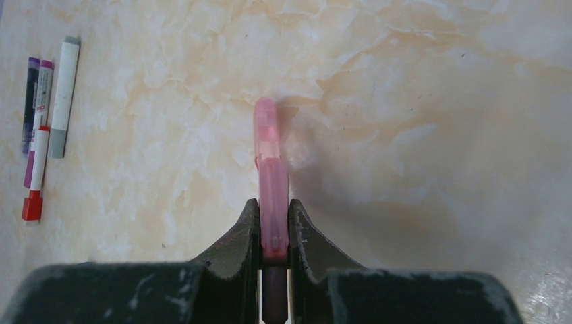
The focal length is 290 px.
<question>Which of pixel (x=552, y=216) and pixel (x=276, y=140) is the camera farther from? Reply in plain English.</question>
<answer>Looks like pixel (x=276, y=140).</answer>
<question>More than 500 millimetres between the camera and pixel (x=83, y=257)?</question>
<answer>no</answer>
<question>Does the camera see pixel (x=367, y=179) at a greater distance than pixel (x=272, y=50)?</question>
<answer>no</answer>
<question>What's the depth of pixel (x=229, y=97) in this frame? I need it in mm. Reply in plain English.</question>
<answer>About 185 millimetres from the camera.</answer>
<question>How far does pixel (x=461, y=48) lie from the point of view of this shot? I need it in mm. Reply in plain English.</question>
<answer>Looks like 119 millimetres.</answer>
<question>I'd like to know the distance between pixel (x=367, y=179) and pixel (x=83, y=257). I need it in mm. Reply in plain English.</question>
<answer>Close to 278 millimetres.</answer>
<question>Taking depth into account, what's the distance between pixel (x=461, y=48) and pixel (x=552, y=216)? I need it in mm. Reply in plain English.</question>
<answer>I get 72 millimetres.</answer>
